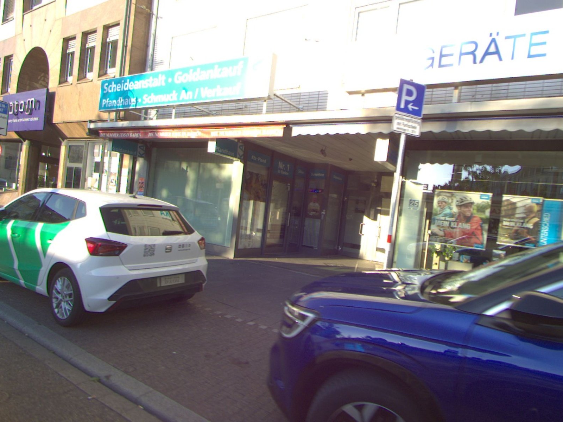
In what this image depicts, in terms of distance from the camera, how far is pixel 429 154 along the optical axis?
259 inches

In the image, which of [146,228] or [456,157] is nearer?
[146,228]

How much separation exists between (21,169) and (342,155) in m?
16.2

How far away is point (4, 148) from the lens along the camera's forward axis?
19937 millimetres

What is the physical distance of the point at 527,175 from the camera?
26.7 ft

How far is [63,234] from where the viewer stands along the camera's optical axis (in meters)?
4.05

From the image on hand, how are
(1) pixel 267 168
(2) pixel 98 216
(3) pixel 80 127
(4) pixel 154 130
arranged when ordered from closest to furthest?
1. (2) pixel 98 216
2. (4) pixel 154 130
3. (1) pixel 267 168
4. (3) pixel 80 127

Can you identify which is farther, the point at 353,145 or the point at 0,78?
the point at 0,78

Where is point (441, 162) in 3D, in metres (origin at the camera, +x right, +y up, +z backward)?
(3.68, 1.08, -7.80)

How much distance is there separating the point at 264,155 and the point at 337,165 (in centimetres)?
273

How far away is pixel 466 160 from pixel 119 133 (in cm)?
883

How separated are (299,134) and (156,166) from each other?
6.59 metres

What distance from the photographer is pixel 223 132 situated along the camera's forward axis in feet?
25.0

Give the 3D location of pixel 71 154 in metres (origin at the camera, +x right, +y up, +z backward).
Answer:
(-8.12, 2.08, -14.10)

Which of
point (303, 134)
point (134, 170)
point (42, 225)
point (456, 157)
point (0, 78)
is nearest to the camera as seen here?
point (42, 225)

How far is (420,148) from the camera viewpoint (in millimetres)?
6498

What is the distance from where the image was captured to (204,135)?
26.2 feet

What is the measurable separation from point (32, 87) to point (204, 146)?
38.0 ft

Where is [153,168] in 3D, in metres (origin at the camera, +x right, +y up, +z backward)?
(-4.07, 1.31, -11.47)

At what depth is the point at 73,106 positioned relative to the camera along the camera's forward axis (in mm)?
13020

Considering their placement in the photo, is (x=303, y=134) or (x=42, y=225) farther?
(x=303, y=134)

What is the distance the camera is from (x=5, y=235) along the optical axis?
4.72 metres

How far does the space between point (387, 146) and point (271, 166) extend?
184 inches
